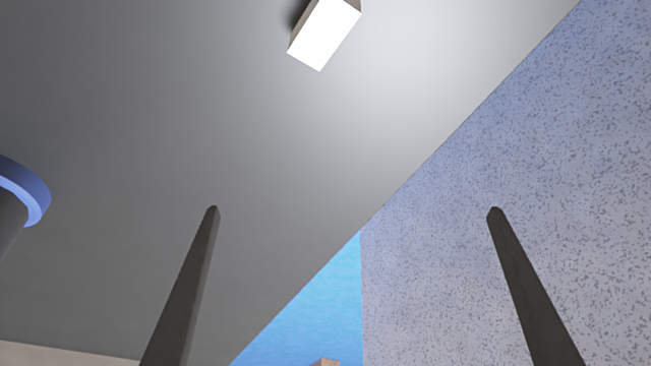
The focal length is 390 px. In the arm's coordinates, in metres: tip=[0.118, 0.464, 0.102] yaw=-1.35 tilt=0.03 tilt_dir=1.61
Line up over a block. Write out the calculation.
Block: at (322, 29)
Spot straight below the gripper: (349, 19)
Gap right in the image ~ -0.014 m
Gap up in the image ~ 0.004 m
Image right, in the arm's axes = (cos(yaw), sin(yaw)) = (cos(-1.35), sin(-1.35)) = (0.219, -0.976)
Image up, in the arm's axes = (-sin(yaw), cos(yaw)) = (0.976, 0.219)
Move = gap right * image right + gap up * image up = -0.014 * (0.219, -0.976) + 0.004 * (0.976, 0.219) = (0.001, 0.015) m
Target = tip + move = (0.118, 0.464) + (0.001, 0.015) = (0.119, 0.479) m
Length of the move = sqrt(0.001**2 + 0.015**2) = 0.015 m
Lined up already (within 0.02 m)? 0.015 < 0.02, so yes
